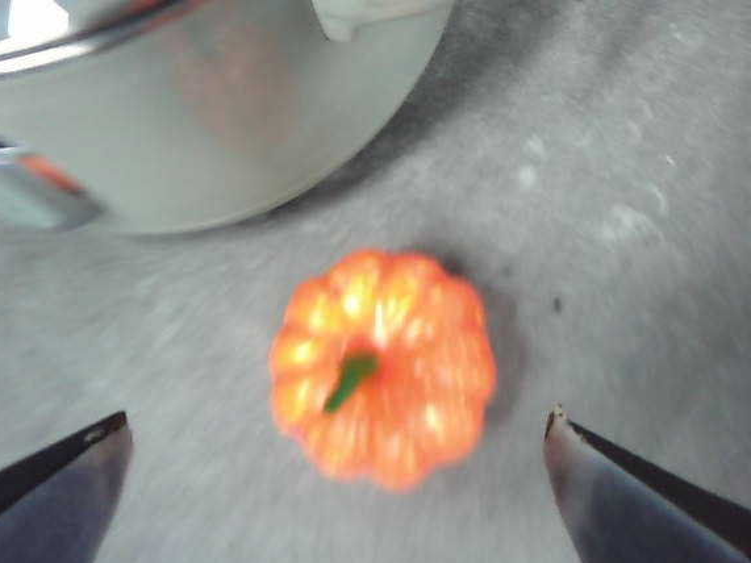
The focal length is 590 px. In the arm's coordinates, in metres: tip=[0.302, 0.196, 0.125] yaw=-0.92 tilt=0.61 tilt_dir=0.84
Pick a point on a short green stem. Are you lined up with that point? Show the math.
Short green stem: pixel (358, 367)
Going straight down, the gripper lands at: (362, 436)
Error right in the image ≈ -0.002 m
Error up in the image ≈ 0.023 m
Image right, in the arm's axes = (cos(yaw), sin(yaw)) = (cos(-0.92), sin(-0.92)) = (0.606, -0.796)
Image up, in the arm's axes = (-sin(yaw), cos(yaw)) = (0.796, 0.606)
Move = error right × image right + error up × image up = -0.002 × (0.606, -0.796) + 0.023 × (0.796, 0.606) = (0.017, 0.016) m
Target = tip + move = (0.302, 0.196) + (0.017, 0.016) = (0.319, 0.212) m
Distance to move = √(0.017² + 0.016²) = 0.023 m
Lined up (within 0.02 m)? 0.023 ≥ 0.02, so no
